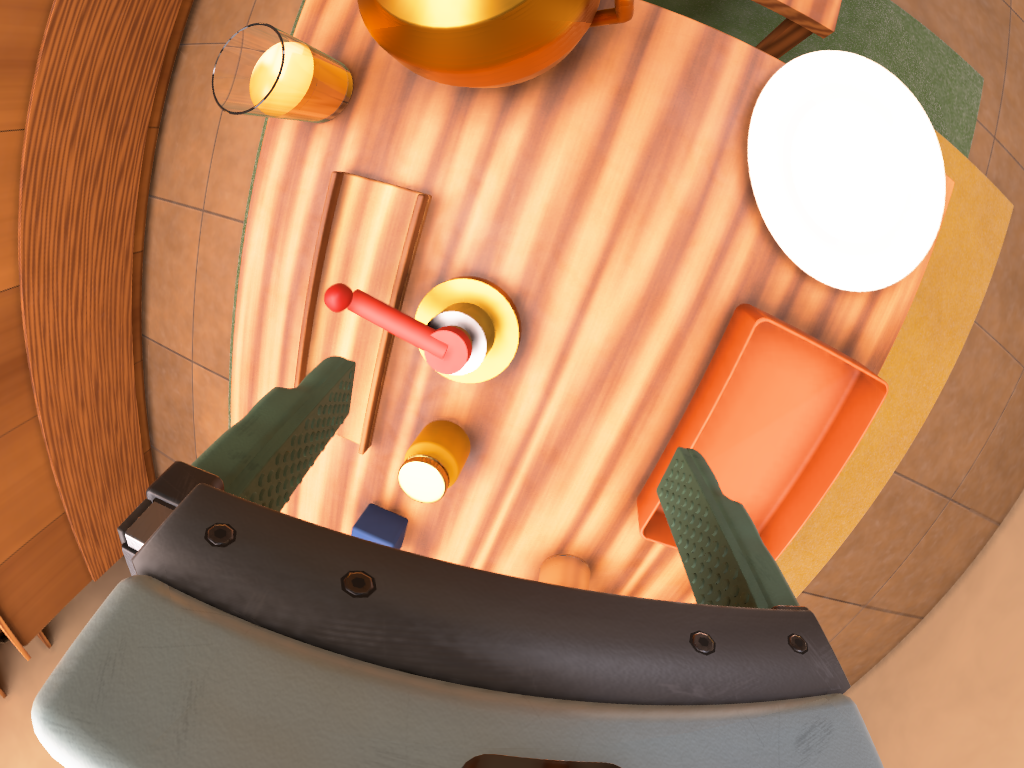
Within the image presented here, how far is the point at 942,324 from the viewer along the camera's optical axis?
0.913 metres

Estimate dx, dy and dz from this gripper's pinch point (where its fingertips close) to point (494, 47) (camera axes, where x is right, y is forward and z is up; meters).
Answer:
(-0.011, 0.074, 0.216)

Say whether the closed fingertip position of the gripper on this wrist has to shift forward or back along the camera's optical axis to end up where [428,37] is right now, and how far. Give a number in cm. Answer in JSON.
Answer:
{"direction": "forward", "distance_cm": 6.8}

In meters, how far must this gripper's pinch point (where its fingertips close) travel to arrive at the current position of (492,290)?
0.237

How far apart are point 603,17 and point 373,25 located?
5.95 inches

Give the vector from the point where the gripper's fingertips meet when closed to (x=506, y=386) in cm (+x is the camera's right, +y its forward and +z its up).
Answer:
(-0.6, 26.7, 1.3)

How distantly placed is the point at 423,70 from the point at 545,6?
0.091 meters

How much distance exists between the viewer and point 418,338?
1.095ft

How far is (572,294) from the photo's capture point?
37.7cm

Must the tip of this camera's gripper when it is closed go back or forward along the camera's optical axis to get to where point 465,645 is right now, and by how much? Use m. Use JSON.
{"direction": "back", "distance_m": 0.102}

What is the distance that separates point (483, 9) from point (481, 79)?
6.0 cm

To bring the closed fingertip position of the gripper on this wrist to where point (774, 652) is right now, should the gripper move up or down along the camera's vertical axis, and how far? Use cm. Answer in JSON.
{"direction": "down", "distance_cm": 2.8}

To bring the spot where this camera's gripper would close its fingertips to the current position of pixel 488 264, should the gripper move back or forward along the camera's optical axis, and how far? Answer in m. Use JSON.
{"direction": "forward", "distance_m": 0.228}

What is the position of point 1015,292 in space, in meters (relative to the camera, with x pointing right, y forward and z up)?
(1.593, 0.817, 0.289)

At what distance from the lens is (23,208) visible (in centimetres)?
68.6

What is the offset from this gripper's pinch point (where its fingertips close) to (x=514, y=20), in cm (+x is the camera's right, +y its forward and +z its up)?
(0.0, 5.7, 22.4)

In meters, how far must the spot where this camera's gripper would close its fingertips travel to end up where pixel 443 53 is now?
0.235

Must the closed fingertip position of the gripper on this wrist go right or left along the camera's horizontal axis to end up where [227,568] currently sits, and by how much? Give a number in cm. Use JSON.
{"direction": "left", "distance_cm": 3.7}

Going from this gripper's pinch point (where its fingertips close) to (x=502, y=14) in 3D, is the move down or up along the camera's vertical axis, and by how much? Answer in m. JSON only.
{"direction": "up", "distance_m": 0.224}

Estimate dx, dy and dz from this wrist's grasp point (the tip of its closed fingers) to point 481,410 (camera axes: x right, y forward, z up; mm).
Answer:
(-29, 280, -9)
